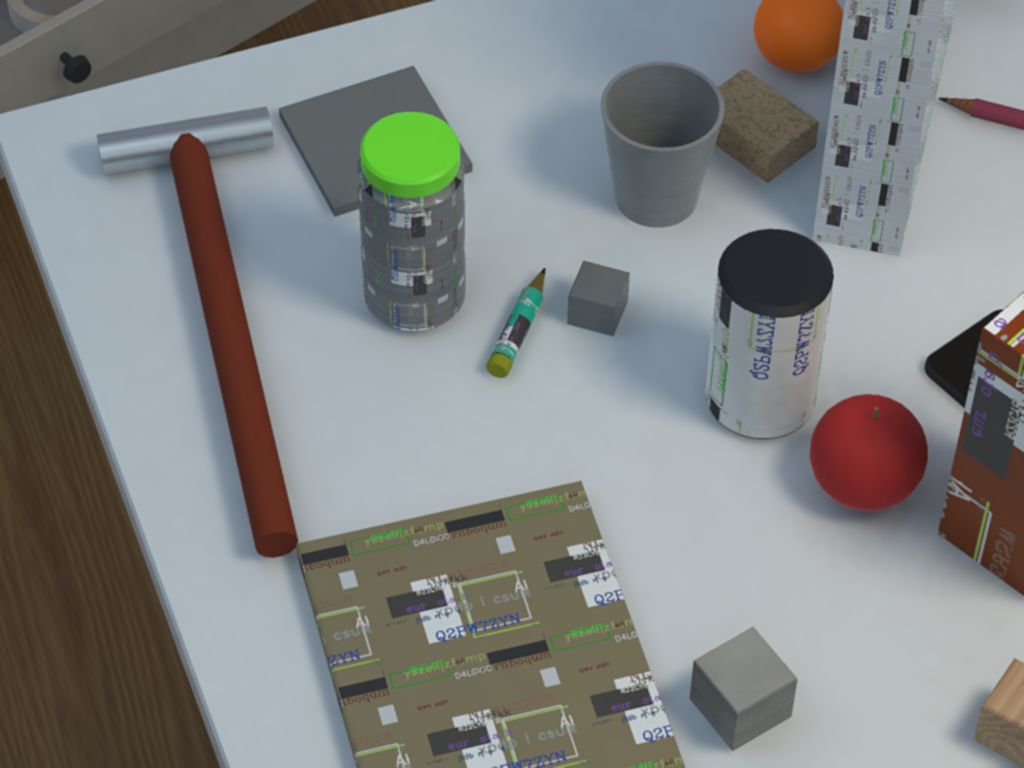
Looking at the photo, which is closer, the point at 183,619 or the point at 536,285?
the point at 183,619

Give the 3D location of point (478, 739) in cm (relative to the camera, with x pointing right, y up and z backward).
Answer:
(-1.8, -19.3, -153.2)

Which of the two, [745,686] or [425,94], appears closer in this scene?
[745,686]

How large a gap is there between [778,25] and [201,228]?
1.308 feet

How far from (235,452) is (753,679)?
13.36 inches

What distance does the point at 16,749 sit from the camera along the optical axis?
246.4 cm

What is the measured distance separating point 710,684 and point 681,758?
43 mm

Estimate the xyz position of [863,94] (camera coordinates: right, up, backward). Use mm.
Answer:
(208, 171, -1664)

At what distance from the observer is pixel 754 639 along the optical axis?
1.54m

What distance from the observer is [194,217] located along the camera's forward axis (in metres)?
1.75

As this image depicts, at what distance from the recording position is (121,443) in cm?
167.1

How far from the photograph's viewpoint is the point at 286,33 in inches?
118.60

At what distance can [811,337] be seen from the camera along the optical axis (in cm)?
160.8

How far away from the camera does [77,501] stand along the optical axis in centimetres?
263.0

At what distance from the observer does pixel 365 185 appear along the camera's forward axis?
64.54 inches

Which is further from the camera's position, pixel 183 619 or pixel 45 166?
pixel 45 166

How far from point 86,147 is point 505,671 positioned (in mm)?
488
